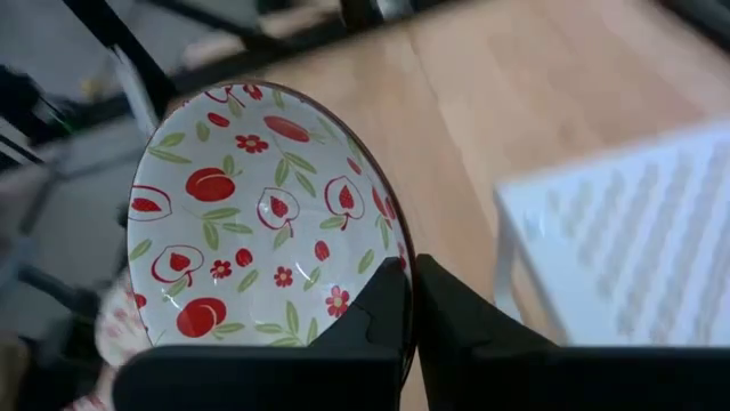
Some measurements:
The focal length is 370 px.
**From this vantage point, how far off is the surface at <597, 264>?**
0.161 meters

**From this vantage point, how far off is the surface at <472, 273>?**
0.340 meters

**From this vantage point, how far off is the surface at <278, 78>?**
0.657 meters

